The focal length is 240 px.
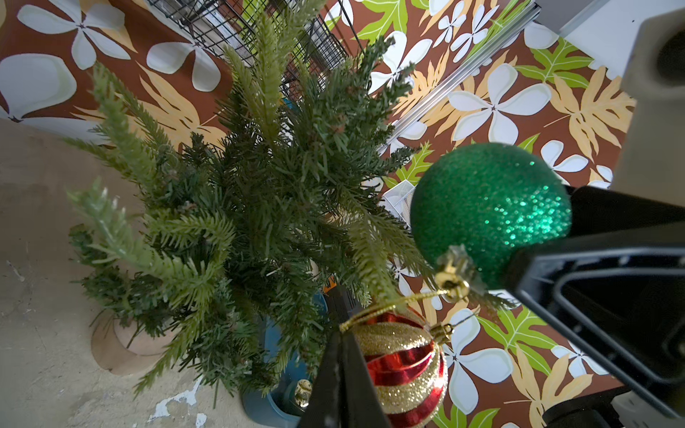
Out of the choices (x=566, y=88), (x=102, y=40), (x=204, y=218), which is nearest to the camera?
(x=204, y=218)

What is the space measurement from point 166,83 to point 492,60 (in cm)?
89.4

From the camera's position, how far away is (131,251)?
0.10 m

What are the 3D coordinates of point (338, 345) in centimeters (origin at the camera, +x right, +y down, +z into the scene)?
(-0.1, 4.4, 8.5)

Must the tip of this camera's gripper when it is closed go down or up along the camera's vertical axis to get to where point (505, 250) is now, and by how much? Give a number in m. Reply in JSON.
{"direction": "up", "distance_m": 0.038}

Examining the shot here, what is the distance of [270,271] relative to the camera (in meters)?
0.20

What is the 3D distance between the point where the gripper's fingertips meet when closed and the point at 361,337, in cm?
6.7

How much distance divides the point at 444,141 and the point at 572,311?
2.636ft

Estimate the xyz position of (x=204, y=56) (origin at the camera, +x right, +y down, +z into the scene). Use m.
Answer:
(-0.224, -0.238, 0.392)

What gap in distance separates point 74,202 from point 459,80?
3.113 feet

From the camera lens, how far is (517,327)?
64.6cm

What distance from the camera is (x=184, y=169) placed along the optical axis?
156mm

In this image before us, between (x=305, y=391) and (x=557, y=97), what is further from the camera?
(x=557, y=97)

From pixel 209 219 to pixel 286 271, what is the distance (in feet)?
0.25

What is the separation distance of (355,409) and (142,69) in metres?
0.50

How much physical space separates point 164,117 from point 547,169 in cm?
54.7

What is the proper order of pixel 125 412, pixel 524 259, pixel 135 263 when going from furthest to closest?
pixel 125 412 > pixel 135 263 > pixel 524 259

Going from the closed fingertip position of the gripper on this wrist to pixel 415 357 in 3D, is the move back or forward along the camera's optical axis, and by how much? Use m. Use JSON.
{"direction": "forward", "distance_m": 0.054}

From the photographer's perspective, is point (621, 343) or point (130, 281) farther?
point (130, 281)

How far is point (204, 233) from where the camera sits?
133 millimetres

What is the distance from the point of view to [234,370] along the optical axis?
15.8 cm

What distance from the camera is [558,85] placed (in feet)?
2.22

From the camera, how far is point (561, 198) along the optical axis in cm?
8.0

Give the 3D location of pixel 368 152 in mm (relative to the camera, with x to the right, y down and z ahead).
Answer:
(23, -48, 204)

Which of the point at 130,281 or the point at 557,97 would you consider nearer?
the point at 130,281

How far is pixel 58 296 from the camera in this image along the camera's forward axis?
10.24 inches

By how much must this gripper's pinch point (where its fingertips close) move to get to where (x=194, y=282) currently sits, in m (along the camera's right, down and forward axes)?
(-0.083, -0.013, 0.039)
